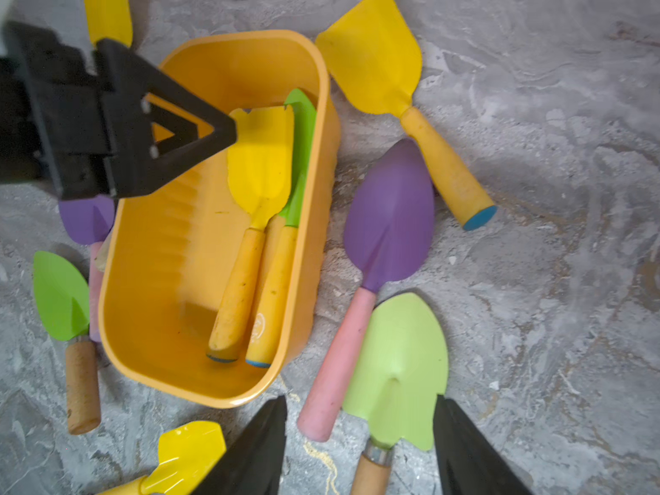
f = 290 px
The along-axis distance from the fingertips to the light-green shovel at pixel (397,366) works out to 9.6 cm.
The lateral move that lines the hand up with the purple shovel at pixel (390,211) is 2.0 cm right.
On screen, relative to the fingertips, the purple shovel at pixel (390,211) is higher.
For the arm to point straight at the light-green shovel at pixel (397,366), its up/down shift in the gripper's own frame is 8.3 cm down.
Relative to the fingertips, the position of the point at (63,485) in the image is lower.
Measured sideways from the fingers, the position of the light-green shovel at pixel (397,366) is 2.5 cm right.
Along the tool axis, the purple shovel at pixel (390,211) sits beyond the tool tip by 15.2 cm.
